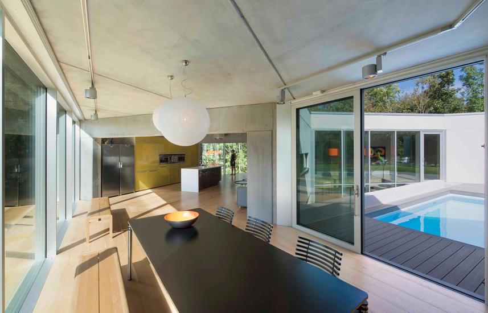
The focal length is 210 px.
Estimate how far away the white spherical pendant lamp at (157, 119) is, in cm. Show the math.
Edges: (161, 104), (159, 131)
True size ≈ 27.9 cm
Size in pixels = √((161 - 159)² + (131 - 104)²) = 27 px
Depth = focal length × true size / size in pixels = 210 × 27.9 / 27 = 217.0 cm
